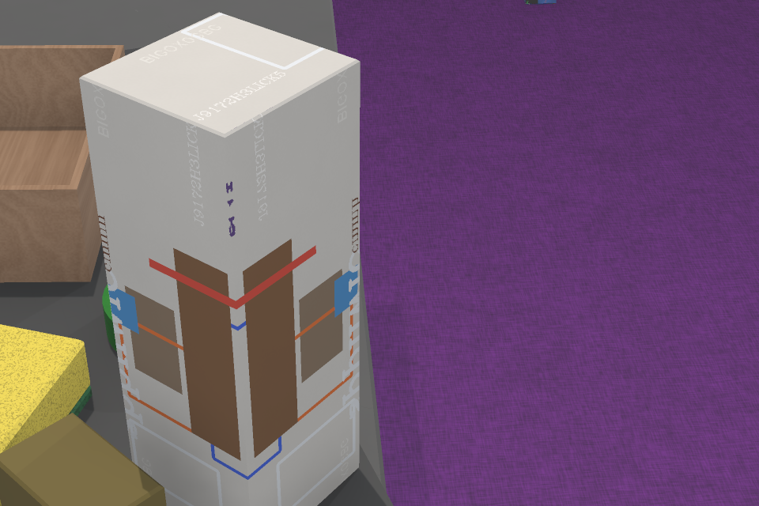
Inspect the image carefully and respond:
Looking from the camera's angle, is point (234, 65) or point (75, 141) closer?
point (234, 65)

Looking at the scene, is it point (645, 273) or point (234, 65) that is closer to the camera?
point (234, 65)

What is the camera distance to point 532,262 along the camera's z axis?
228.1cm

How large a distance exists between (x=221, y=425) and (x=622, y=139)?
90.24 inches

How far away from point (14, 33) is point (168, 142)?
22.00 inches

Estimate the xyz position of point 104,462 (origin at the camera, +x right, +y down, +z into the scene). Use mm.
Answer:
(-102, 78, 465)

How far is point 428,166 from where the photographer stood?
256.1cm

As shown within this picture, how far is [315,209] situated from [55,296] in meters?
0.251

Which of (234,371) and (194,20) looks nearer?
(234,371)

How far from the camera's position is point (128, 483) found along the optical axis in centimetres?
45.6

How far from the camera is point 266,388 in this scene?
1.508 feet

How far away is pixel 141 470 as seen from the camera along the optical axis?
1.514 ft

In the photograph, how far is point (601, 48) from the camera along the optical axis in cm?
303.4

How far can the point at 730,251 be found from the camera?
91.26 inches

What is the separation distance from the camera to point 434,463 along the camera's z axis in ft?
6.062

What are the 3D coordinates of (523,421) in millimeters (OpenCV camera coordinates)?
(223, 259, 1927)

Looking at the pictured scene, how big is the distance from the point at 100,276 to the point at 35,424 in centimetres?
14.4

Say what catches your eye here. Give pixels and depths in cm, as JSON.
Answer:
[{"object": "box", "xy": [232, 259], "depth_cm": 41.5}]
